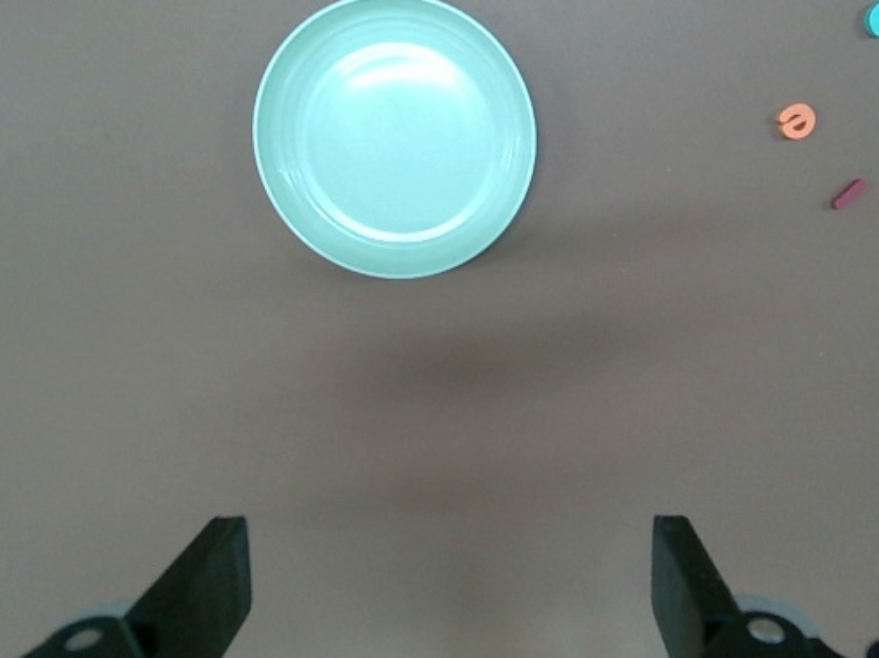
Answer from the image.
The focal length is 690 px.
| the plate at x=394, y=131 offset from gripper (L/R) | left 6.4 centimeters |
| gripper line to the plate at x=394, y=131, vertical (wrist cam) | up 13.5 centimeters |
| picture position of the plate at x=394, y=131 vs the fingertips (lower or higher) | higher |
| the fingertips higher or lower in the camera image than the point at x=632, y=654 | higher |
